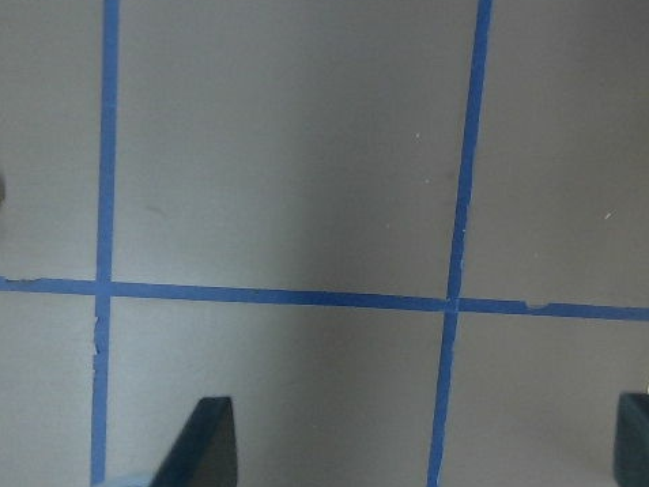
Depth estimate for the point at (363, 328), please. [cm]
44.5 cm
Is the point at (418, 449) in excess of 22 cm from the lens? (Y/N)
Y
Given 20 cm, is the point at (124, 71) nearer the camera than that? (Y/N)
N
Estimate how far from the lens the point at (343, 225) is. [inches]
17.2 in
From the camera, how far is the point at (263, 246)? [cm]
43.8 cm
